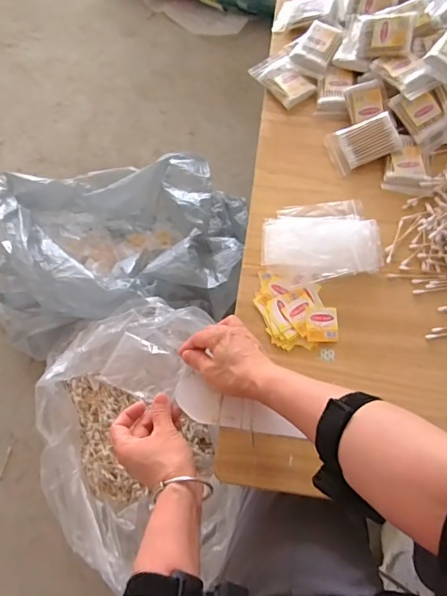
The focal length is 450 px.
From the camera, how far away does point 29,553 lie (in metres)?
0.896

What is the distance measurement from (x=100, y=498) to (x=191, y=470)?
19.33 inches

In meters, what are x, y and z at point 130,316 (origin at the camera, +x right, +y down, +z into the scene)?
(-0.164, 0.035, 0.786)

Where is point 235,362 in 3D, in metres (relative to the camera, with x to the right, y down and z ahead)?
(0.011, 0.065, 0.442)

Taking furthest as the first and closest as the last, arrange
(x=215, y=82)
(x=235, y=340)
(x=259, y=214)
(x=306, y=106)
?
1. (x=215, y=82)
2. (x=306, y=106)
3. (x=259, y=214)
4. (x=235, y=340)

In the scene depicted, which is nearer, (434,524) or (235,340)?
(434,524)

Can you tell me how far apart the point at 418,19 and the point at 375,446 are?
54.7cm

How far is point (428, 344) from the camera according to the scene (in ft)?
1.643

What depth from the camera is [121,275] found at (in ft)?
3.021

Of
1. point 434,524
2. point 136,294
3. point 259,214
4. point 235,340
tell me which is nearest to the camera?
point 434,524

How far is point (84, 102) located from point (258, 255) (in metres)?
0.986

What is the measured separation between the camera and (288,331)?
51.4cm

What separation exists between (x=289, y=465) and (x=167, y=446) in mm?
132

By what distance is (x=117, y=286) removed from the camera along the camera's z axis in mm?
852

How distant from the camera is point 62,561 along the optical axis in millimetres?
883

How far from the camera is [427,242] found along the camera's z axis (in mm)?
533

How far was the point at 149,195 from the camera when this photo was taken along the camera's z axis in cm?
101.9

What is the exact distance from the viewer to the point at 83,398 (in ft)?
2.913

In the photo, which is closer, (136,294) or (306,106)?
(306,106)

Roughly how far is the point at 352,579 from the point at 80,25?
1584 millimetres

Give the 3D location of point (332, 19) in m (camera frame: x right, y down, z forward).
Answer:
(0.157, -0.399, 0.649)

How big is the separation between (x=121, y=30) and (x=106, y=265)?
2.563 feet

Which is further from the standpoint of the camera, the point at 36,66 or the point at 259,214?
the point at 36,66
